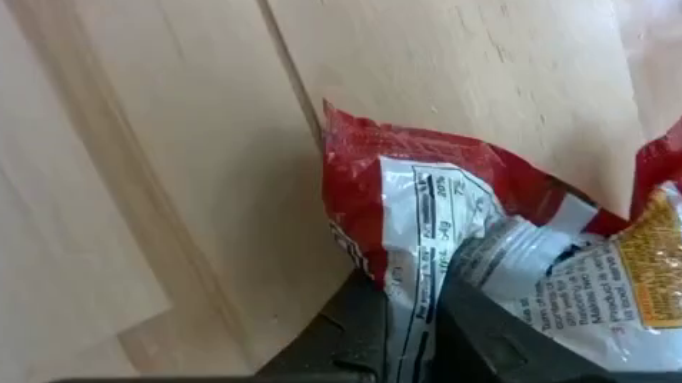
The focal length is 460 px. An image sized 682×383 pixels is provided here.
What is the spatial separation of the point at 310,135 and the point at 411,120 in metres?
0.025

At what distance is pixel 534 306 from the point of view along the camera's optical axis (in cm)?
9.7

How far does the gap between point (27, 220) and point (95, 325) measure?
26 millimetres

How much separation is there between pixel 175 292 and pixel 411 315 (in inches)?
2.14

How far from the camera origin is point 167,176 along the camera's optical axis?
10.2 cm

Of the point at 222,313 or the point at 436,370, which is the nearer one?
the point at 436,370

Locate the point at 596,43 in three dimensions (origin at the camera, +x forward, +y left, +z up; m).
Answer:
(0.123, -0.070, 0.040)

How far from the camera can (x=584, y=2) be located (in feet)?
0.396

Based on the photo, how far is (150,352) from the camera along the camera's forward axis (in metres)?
0.105

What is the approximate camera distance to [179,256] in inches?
4.12

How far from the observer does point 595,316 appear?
0.092 m

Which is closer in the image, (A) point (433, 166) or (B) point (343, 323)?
(B) point (343, 323)

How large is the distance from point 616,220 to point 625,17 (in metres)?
0.060

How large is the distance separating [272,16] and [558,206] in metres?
0.077

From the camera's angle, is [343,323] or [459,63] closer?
[343,323]

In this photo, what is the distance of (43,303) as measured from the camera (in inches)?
3.93

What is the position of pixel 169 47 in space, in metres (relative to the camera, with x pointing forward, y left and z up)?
(0.100, 0.036, 0.030)

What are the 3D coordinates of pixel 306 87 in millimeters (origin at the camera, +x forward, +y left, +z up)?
(107, 8, 23)

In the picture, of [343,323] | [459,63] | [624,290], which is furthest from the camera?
[459,63]

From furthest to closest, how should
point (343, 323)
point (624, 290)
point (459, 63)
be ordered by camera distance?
point (459, 63), point (624, 290), point (343, 323)

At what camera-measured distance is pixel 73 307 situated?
3.98 inches

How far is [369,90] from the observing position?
0.362 ft

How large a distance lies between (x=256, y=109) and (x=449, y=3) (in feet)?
0.175
